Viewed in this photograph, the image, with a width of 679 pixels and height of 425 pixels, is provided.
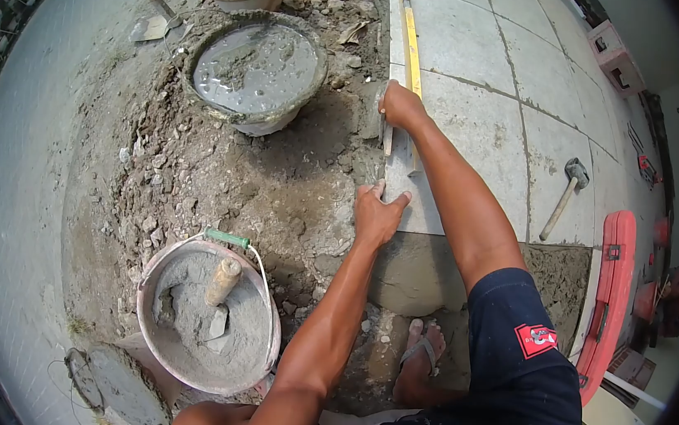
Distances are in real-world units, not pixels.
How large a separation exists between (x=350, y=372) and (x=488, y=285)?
0.50m

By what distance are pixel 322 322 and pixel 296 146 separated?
425 mm

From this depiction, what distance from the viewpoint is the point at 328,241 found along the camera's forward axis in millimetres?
597

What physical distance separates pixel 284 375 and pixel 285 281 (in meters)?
0.30

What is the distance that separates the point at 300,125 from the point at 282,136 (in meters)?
0.05

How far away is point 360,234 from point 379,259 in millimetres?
139

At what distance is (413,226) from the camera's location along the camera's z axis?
51.6 cm

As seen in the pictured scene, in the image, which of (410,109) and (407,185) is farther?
(407,185)

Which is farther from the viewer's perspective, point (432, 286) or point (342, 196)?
point (342, 196)

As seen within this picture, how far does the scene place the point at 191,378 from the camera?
0.34 m

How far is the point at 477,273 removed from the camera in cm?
26.0

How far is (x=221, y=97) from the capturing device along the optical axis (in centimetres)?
41.3

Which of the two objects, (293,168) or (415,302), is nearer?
(415,302)

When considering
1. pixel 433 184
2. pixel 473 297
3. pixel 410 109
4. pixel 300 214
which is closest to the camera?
pixel 473 297

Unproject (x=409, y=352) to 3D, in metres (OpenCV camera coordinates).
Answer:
(0.167, 0.334, 0.523)

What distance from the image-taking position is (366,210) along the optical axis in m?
0.42

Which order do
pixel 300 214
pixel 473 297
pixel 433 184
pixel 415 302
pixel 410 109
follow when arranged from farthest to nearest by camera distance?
pixel 300 214 → pixel 415 302 → pixel 410 109 → pixel 433 184 → pixel 473 297

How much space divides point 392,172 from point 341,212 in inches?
5.99

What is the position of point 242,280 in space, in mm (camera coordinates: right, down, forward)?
(-160, 113, 391)

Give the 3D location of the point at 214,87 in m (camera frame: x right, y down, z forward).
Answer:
(-0.243, -0.242, 0.408)

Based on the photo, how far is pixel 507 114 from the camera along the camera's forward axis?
21.29 inches

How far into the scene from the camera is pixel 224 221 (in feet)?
1.87

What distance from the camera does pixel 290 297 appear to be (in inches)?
22.47
